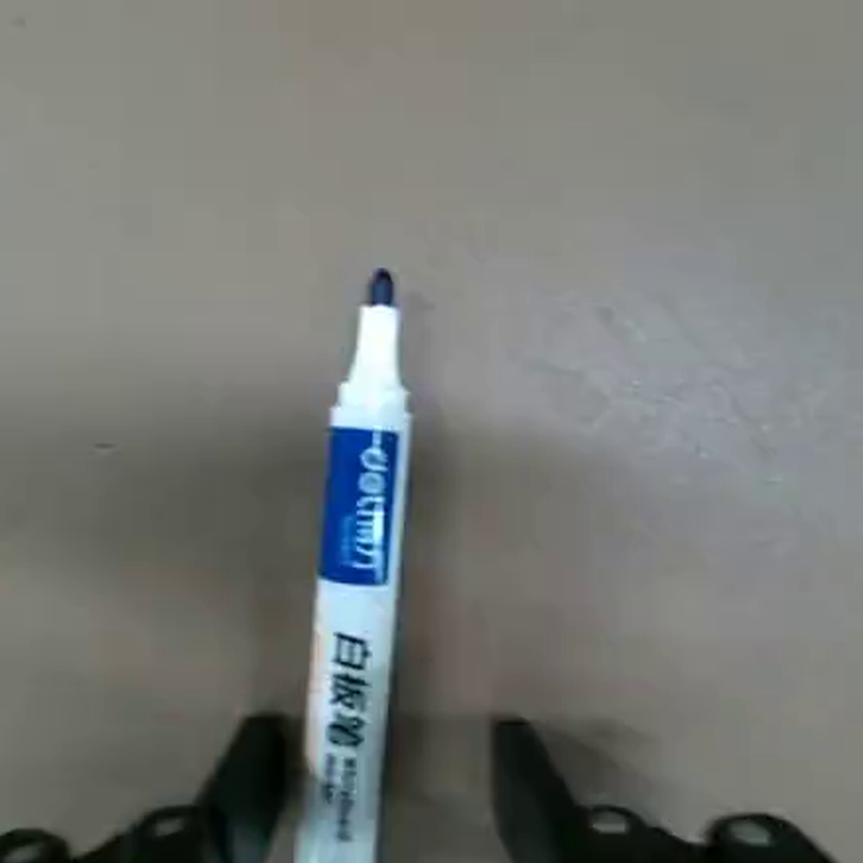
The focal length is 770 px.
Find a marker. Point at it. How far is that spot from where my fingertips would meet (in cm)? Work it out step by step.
Where the fingertips would meet: at (396, 743), depth: about 15.6 cm
Marker: at (355, 590), depth: about 13.9 cm
Forward = object depth - fingertip depth = 13.9 - 15.6 = -1.7 cm
Right of the fingertips: about -0.6 cm
Down from the fingertips: about -3.4 cm
Distance = sqrt(forward^2 + right^2 + down^2) = sqrt((-1.7)^2 + (-0.6)^2 + (-3.4)^2) = 3.8 cm
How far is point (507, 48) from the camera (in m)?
0.146
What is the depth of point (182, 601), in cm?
15.3
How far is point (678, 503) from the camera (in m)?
0.147
